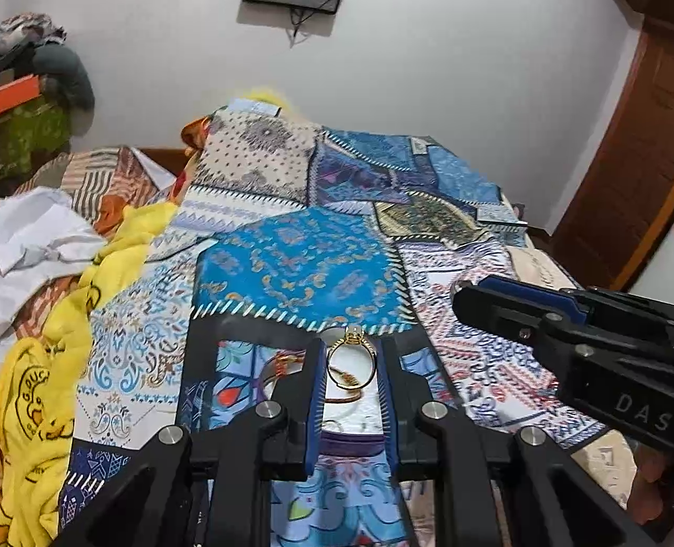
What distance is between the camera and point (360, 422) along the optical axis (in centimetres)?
20.3

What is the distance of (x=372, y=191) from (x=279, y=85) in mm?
936

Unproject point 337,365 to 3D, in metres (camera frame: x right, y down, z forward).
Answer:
(0.000, 0.071, 0.243)

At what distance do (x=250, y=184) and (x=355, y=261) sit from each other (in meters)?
0.302

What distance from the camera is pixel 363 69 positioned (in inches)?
49.43

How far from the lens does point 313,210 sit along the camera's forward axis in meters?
0.466

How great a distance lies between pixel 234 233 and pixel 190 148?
0.570 meters

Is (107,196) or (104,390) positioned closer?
(104,390)

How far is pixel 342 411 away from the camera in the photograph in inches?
8.29

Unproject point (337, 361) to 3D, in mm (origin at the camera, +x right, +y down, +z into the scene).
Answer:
(0, 69, 246)

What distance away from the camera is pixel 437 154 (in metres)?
0.838

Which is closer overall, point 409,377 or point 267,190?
point 409,377

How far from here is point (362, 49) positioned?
3.902ft

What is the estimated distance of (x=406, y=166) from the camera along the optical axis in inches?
31.66

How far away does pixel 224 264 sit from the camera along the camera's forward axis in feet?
0.984

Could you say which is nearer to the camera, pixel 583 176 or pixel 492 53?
pixel 492 53

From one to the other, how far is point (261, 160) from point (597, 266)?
1.990 meters

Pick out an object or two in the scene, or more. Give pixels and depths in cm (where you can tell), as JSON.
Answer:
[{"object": "wooden door", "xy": [669, 139]}, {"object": "yellow garment", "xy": [30, 413]}, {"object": "red-gold bracelet", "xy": [282, 368]}, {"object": "gold ring", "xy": [350, 361]}, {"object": "purple heart-shaped jewelry box", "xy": [352, 435], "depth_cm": 18.7}, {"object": "white cloth", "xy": [21, 244]}]
